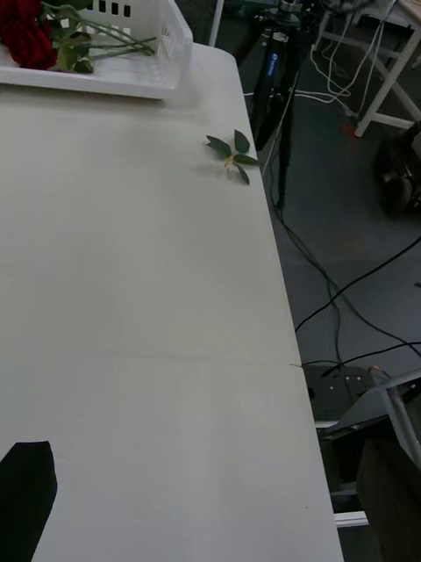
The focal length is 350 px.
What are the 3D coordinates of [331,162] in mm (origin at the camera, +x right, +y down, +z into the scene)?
(789, -762, 2204)

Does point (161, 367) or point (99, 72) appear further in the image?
point (99, 72)

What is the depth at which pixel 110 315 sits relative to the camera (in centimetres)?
36.2

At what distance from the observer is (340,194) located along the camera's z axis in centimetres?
200.3

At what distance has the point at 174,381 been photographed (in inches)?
13.16

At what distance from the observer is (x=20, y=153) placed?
482 mm

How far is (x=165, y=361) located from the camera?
13.57 inches

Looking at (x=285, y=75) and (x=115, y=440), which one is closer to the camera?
(x=115, y=440)

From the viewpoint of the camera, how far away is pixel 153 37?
29.67 inches

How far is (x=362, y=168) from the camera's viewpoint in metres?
2.25

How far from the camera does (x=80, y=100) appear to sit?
23.55 inches

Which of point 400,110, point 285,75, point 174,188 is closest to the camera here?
point 174,188

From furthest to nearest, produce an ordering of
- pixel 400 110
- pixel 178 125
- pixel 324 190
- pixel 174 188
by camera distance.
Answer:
pixel 400 110
pixel 324 190
pixel 178 125
pixel 174 188

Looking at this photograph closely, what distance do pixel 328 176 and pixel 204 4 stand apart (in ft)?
7.89

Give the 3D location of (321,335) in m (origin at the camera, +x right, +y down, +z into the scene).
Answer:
(0.452, 0.215, 1.376)

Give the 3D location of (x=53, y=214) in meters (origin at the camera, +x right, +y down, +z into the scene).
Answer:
(-0.193, -0.083, 0.427)

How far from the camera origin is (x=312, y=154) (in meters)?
2.22

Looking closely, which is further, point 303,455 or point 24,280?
point 24,280

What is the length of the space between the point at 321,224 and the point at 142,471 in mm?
1712

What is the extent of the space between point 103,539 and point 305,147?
2.38 metres

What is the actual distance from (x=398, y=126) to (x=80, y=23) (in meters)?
2.79

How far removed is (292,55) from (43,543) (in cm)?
121.4

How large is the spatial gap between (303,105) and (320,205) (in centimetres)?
121.4
